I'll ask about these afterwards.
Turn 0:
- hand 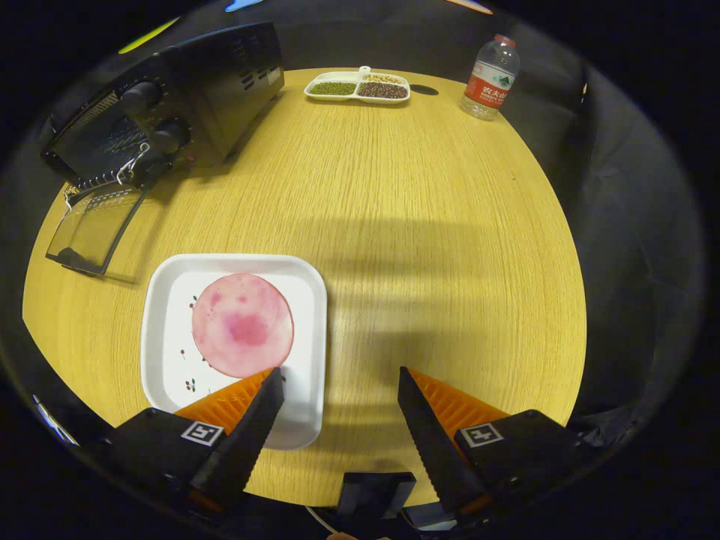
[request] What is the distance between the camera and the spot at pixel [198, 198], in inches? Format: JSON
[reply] {"answer_in": 8.5}
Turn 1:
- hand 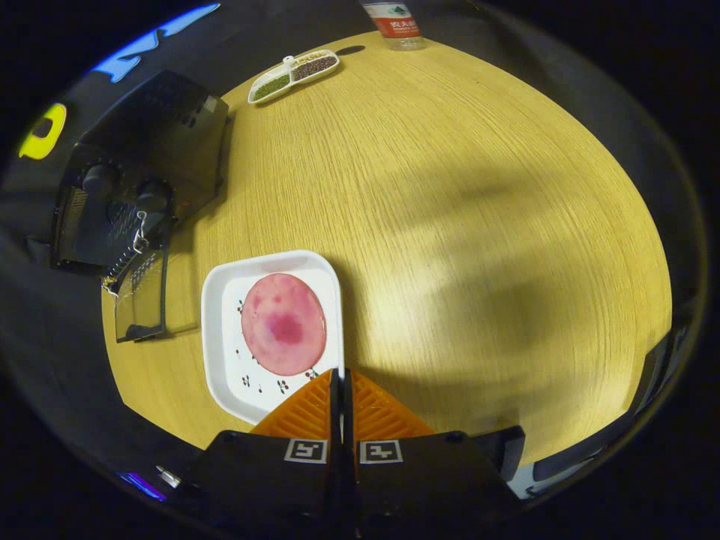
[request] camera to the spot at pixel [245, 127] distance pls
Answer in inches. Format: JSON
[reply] {"answer_in": 10.9}
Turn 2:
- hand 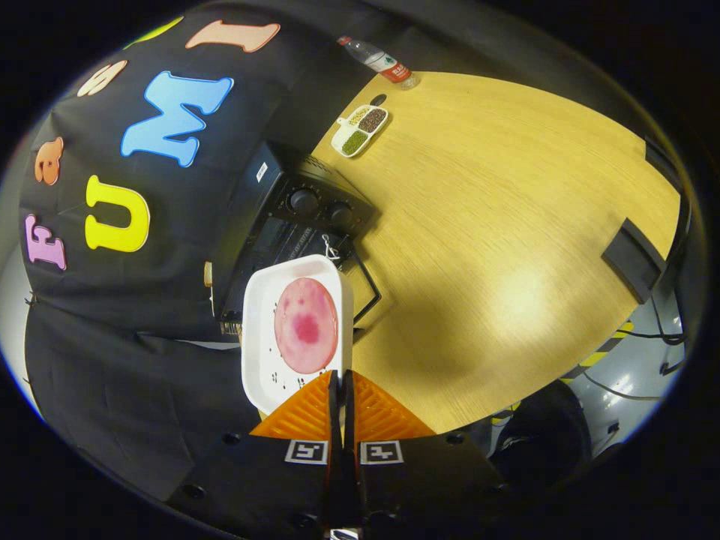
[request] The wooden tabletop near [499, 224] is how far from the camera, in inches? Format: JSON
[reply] {"answer_in": 9.0}
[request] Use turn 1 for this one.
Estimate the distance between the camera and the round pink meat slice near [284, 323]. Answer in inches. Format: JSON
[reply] {"answer_in": 6.5}
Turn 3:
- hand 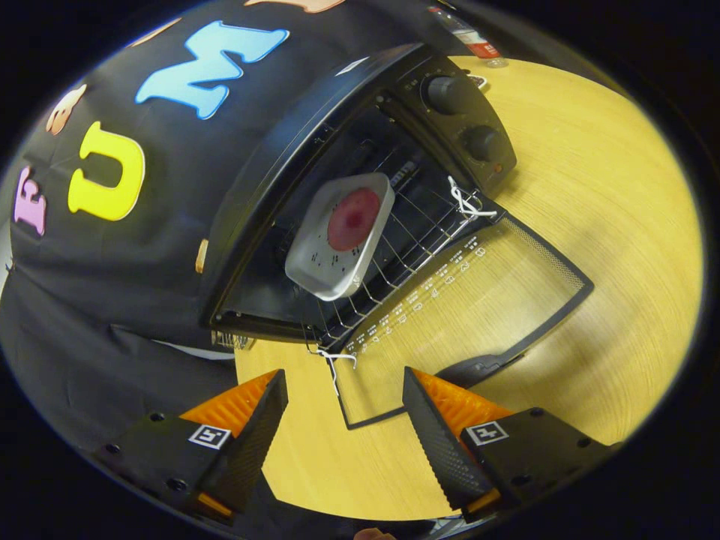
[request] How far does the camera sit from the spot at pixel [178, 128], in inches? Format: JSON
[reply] {"answer_in": 12.4}
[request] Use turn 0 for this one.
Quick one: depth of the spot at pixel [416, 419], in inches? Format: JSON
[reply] {"answer_in": 3.7}
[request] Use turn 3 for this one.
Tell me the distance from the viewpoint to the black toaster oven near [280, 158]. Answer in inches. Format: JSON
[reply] {"answer_in": 5.3}
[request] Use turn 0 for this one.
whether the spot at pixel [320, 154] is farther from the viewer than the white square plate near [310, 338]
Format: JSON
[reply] {"answer": true}
